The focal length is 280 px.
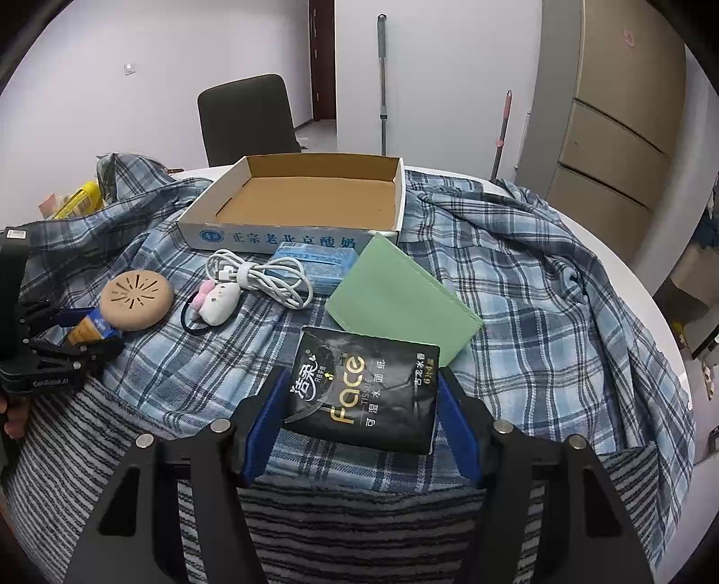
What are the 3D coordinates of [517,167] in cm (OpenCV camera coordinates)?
(82.0, -68.2, 112.8)

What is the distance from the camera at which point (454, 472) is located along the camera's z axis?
13.8 cm

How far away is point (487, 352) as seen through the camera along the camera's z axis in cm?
20.0

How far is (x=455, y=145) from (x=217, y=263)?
1.334 meters

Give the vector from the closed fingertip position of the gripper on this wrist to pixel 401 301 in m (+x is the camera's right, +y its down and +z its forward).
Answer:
(0.027, -0.036, 0.052)

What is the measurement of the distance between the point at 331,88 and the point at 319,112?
0.446 meters

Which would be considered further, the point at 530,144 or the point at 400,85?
the point at 400,85

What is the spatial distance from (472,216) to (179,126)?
2.224 meters

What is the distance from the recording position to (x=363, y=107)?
44.58 inches

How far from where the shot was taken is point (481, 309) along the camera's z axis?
9.00 inches

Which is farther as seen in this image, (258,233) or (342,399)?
(258,233)

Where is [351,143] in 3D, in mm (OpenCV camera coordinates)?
(-35, -831, 1298)

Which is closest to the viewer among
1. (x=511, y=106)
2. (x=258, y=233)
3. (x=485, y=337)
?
(x=485, y=337)

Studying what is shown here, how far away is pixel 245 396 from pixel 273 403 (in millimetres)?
99

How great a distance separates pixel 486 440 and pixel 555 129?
1125 mm

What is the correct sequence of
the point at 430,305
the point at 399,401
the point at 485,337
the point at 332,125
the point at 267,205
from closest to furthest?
the point at 399,401
the point at 430,305
the point at 485,337
the point at 267,205
the point at 332,125

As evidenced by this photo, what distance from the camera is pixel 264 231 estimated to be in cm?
24.7

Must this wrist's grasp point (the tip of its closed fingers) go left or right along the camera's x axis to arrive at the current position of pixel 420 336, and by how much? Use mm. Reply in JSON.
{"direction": "right", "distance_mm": 39}

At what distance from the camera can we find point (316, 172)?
15.00 inches

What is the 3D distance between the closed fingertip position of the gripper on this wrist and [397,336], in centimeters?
6.0

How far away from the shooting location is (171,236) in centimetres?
27.7

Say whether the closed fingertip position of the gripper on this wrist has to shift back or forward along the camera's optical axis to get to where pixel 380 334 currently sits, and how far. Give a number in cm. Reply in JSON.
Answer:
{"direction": "forward", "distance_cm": 5.9}

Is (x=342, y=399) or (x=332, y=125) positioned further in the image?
(x=332, y=125)

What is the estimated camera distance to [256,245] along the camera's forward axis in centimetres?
26.4

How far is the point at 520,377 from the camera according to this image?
178 millimetres

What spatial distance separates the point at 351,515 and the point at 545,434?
5.73 inches

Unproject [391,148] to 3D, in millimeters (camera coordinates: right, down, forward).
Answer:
(170, -785, 1269)
